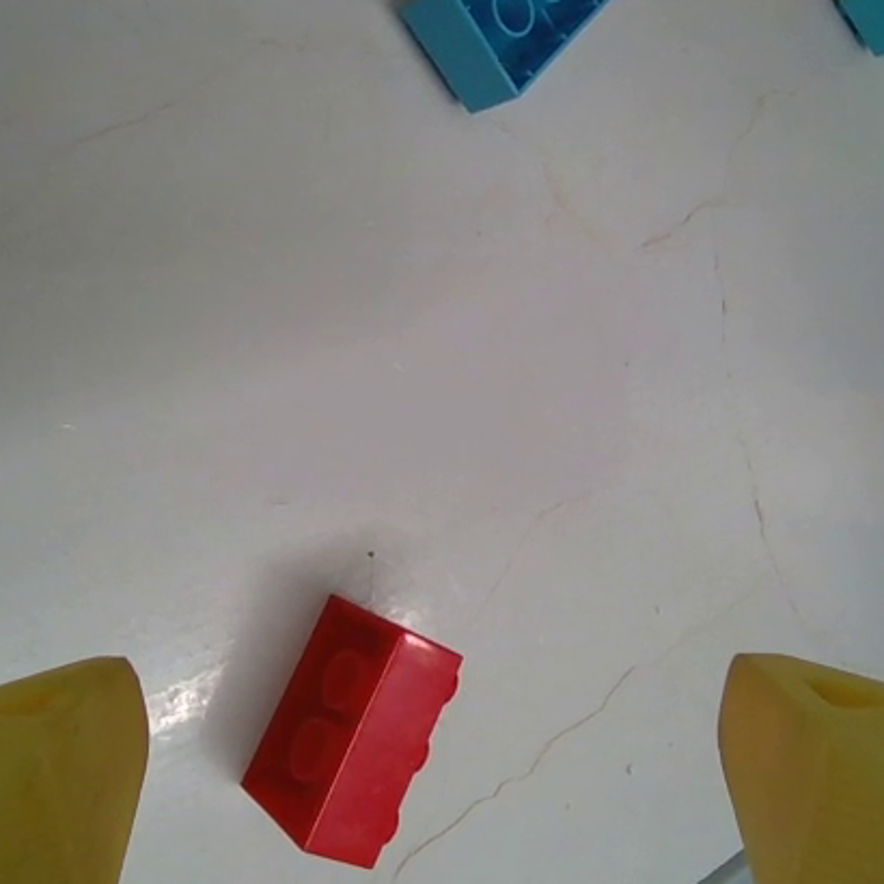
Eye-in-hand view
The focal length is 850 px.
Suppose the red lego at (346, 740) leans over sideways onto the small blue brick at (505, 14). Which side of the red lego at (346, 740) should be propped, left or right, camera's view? Right.
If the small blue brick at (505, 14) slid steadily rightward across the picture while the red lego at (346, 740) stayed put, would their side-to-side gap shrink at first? No.
